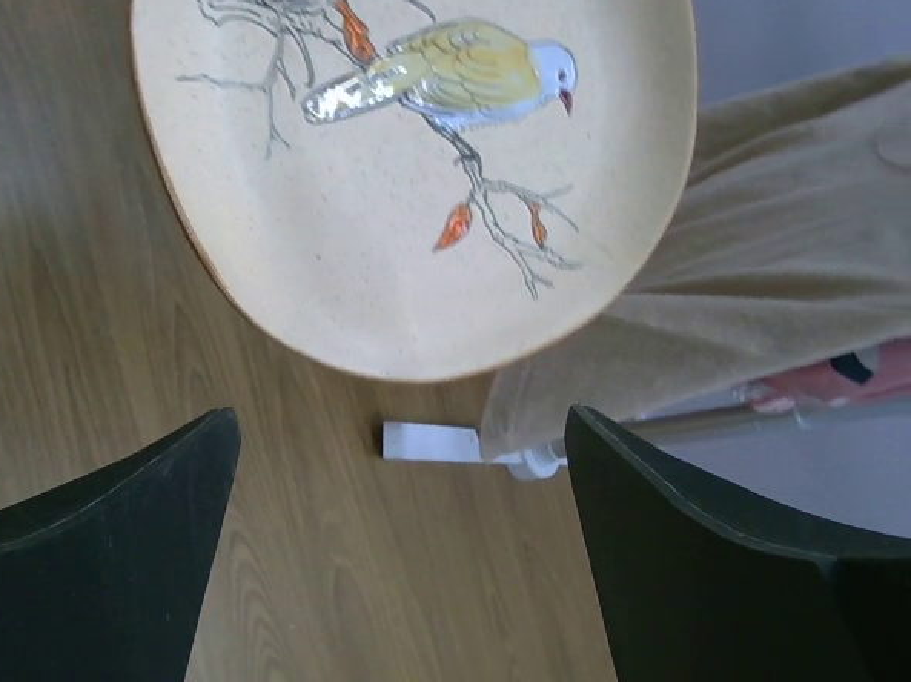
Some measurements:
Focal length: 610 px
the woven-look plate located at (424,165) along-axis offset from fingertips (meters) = 0.112
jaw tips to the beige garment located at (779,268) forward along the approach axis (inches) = 6.1
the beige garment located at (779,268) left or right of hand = right
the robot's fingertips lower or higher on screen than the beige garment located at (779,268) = lower
